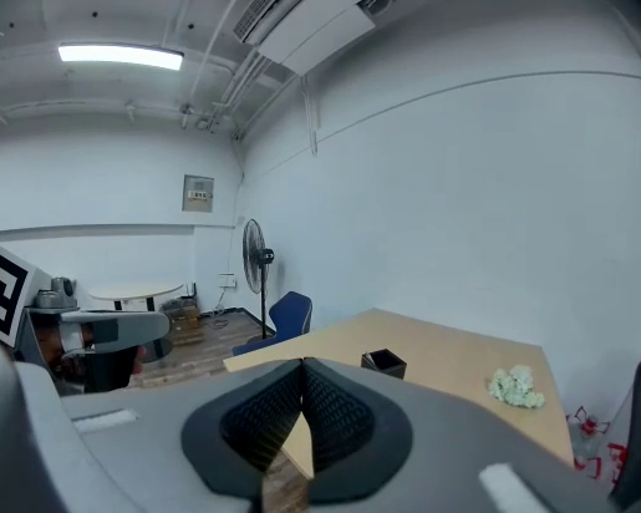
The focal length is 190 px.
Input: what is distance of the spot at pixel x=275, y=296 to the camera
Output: 2149 mm, roughly.
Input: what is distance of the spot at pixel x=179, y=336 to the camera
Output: 1875 mm, roughly.
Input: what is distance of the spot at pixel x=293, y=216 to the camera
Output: 1877 mm, roughly.
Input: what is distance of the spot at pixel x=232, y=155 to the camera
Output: 2679 mm, roughly.
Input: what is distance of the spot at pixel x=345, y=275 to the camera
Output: 1419 mm, roughly.
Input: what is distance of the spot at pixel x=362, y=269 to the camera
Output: 1307 mm, roughly.
